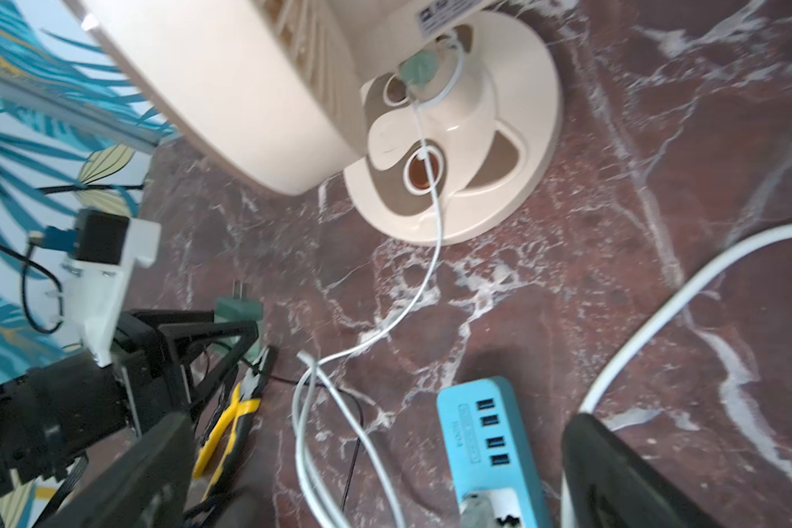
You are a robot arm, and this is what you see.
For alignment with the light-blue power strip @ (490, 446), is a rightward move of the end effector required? Yes
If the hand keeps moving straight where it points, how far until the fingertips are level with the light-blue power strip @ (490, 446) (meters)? Around 0.105 meters
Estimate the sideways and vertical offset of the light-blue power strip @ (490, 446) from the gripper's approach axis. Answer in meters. Right 0.076 meters / down 0.159 meters
